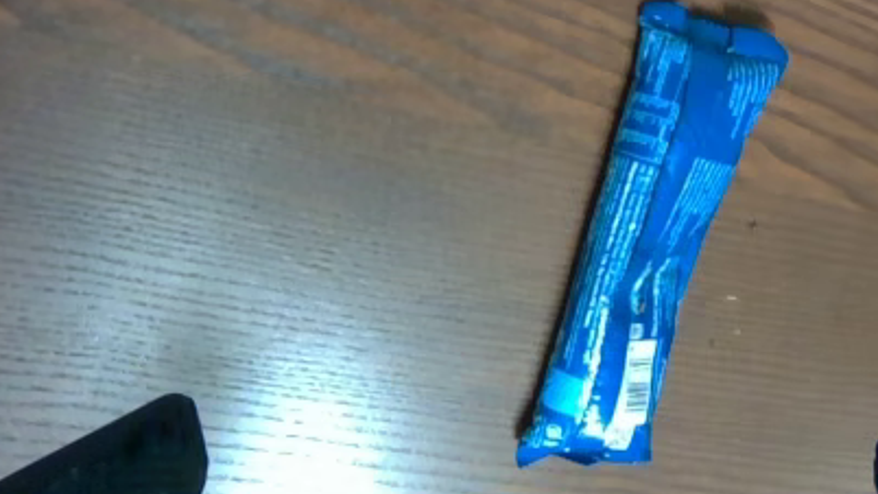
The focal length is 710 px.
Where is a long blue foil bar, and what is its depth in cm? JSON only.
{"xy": [713, 64], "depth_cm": 26.9}
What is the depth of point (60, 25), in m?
0.231
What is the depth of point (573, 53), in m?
0.281
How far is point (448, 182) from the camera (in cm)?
27.9
